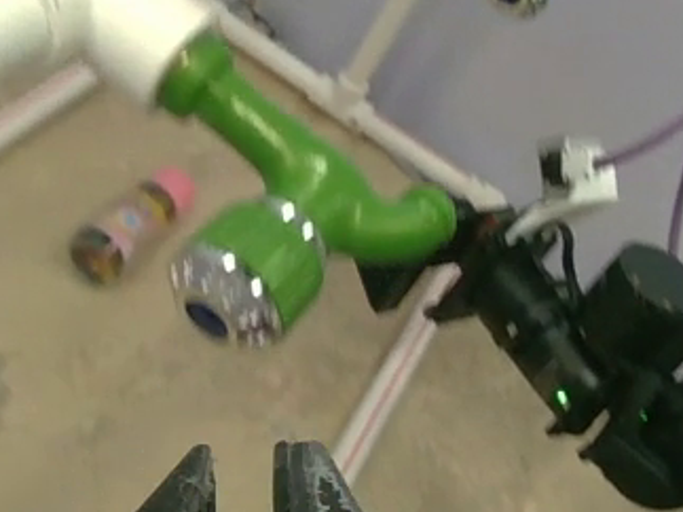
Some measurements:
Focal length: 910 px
Less than 30 inches from the camera: is that where the surface at column 322, row 41 is?

no

Less than 50 inches from the camera: is that where the surface at column 39, row 187 is?

yes

Need depth of the surface at column 557, row 498 from the camera. I need it in inches.

29.4 inches, roughly.

Not the pixel distance, the real one: how far is the surface at column 39, row 187 from the surface at column 557, row 498, in inches?

Best guess: 19.5 inches.

